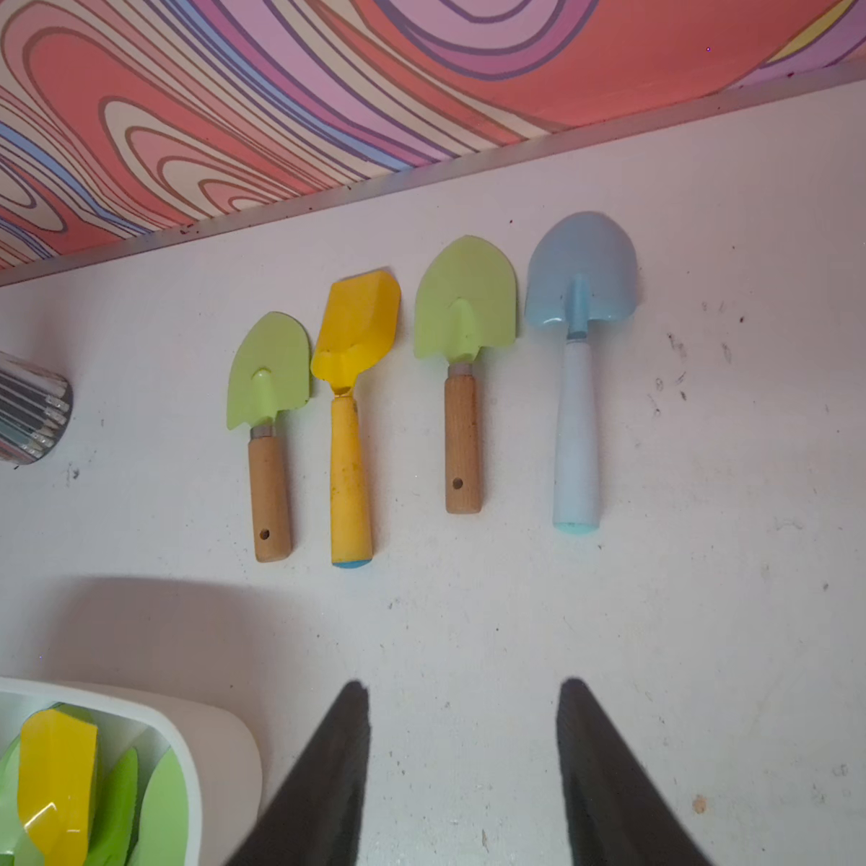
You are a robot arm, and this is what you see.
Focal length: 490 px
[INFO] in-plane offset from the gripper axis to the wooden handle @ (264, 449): 13.9 centimetres to the left and 7.3 centimetres down
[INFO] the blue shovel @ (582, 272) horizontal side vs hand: right
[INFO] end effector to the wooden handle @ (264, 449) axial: 23.4 centimetres
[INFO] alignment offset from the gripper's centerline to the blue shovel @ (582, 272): 7.4 centimetres to the right and 3.6 centimetres up
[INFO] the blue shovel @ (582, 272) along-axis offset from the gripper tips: 25.1 centimetres
